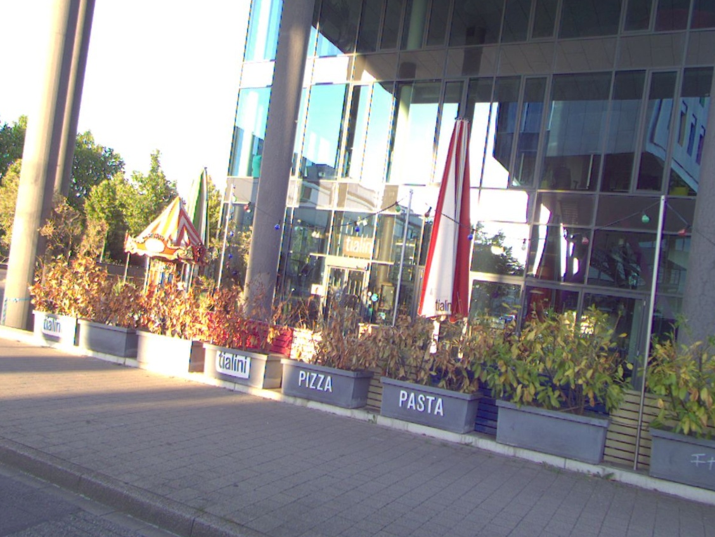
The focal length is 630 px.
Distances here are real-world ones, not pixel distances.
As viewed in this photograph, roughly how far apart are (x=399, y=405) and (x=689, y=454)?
2.73m

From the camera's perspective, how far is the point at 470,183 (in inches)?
429

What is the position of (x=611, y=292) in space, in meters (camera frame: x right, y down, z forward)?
(5.57, 0.51, 14.10)

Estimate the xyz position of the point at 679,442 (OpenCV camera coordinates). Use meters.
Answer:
(2.82, 1.47, 5.61)

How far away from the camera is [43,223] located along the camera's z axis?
11285mm

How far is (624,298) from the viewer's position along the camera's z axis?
1395 cm

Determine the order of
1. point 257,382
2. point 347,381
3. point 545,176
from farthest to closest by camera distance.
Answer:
1. point 545,176
2. point 257,382
3. point 347,381

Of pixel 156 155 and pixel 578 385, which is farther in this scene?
pixel 156 155

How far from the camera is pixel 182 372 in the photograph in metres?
8.21

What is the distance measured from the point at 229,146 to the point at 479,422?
573 inches

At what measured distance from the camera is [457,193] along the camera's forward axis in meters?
10.8

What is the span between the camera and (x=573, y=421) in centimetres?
598

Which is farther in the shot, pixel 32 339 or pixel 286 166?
pixel 286 166

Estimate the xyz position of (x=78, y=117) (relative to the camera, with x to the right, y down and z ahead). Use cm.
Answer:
(-615, -319, 1354)

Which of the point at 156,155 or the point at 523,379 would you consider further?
the point at 156,155

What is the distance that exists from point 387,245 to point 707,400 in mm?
19726

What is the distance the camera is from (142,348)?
8568 mm

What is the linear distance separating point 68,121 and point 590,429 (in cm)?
1210

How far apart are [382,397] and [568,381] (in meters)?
2.23

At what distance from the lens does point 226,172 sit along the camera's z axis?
63.5ft

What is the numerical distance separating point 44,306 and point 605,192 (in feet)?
38.4

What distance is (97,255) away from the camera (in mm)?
11666

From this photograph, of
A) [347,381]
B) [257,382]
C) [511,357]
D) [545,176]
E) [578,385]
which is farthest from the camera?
[545,176]
